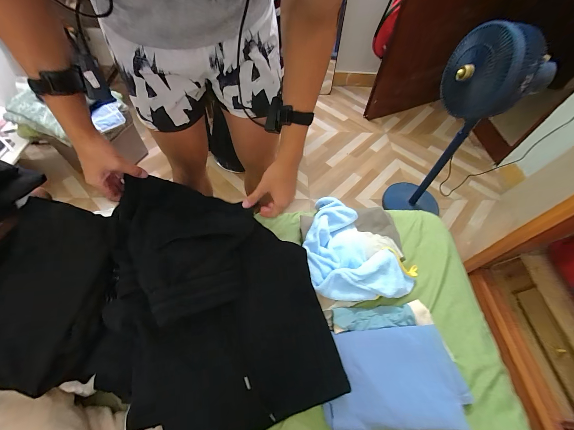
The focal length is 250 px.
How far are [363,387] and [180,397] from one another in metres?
0.325

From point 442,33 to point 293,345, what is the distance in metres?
1.700

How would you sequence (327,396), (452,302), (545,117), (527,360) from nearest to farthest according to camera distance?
(327,396) < (452,302) < (527,360) < (545,117)

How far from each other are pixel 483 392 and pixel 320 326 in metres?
0.331

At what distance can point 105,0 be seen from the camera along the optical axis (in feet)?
1.400

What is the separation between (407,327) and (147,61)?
76.5cm

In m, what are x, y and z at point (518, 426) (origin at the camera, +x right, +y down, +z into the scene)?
(0.420, 0.385, 0.447)

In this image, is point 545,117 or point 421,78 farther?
point 421,78

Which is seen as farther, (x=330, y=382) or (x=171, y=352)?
(x=330, y=382)

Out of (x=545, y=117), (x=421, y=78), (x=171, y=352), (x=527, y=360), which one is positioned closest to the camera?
(x=171, y=352)

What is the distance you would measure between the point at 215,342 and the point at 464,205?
4.067ft

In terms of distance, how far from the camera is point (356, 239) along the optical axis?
0.619 metres

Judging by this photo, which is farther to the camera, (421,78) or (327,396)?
(421,78)

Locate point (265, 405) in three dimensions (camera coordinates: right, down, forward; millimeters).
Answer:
(-38, 346, 448)

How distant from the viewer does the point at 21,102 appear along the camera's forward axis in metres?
1.092

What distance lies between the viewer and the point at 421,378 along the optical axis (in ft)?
1.544

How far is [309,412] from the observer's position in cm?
48.1

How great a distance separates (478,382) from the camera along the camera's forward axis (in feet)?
1.586

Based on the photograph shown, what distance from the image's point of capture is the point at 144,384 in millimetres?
380

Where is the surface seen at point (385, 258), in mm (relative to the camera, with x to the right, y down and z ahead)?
(234, 103, 586)

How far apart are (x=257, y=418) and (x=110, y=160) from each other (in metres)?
0.551

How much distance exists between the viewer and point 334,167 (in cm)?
150.6

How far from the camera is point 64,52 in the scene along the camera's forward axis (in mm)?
390
